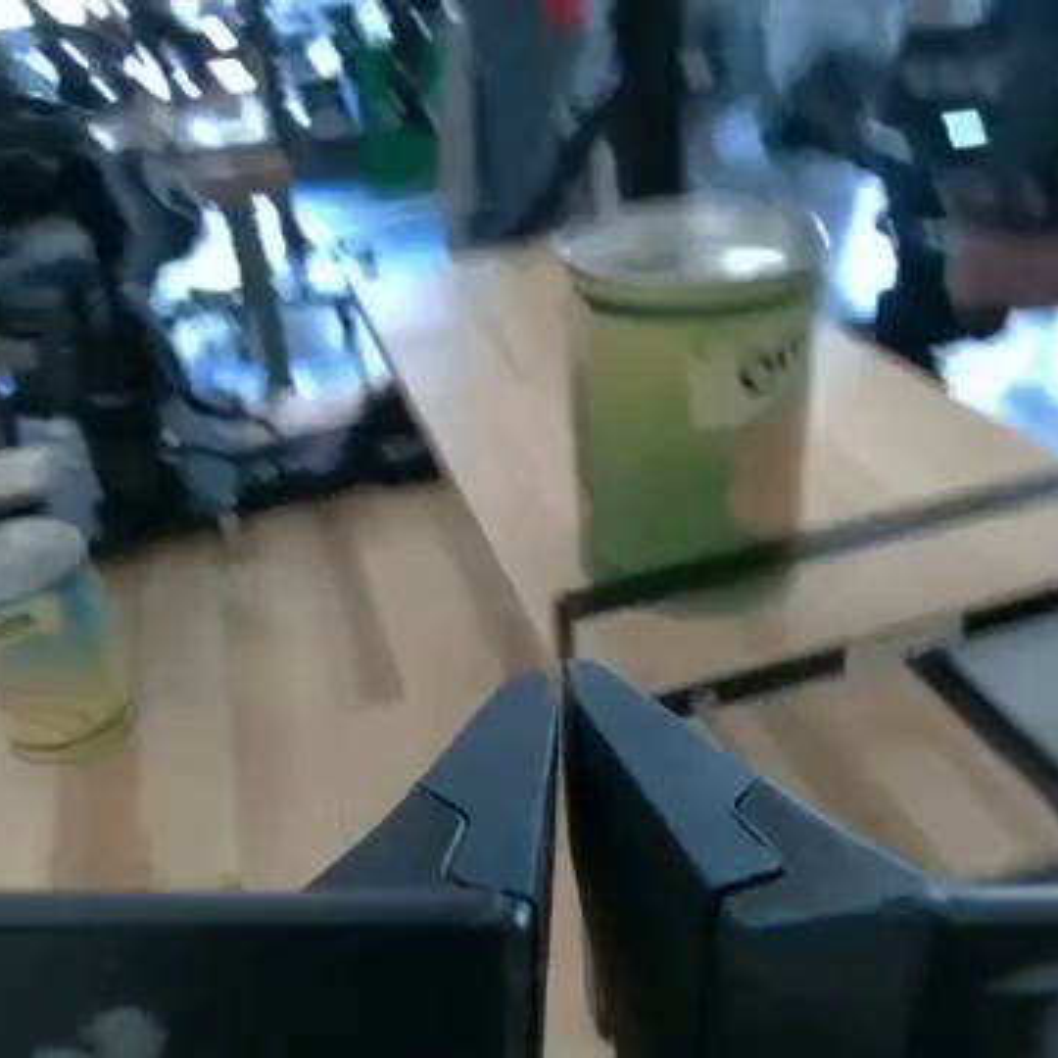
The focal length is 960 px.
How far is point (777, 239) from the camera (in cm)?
24.6
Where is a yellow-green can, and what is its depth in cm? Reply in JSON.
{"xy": [13, 577], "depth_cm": 42.4}
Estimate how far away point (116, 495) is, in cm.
61.5
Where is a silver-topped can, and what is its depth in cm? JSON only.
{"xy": [697, 268], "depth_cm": 23.1}
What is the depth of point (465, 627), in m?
0.517
